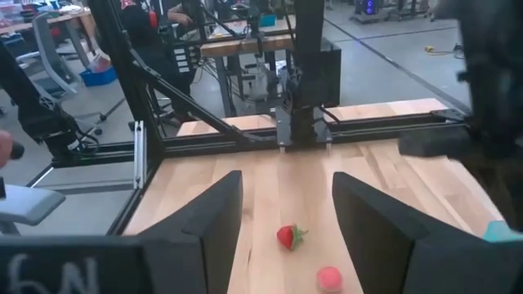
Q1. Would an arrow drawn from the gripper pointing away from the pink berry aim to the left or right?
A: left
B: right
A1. A

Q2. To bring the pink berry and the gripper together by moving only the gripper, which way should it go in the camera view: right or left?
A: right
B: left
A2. A

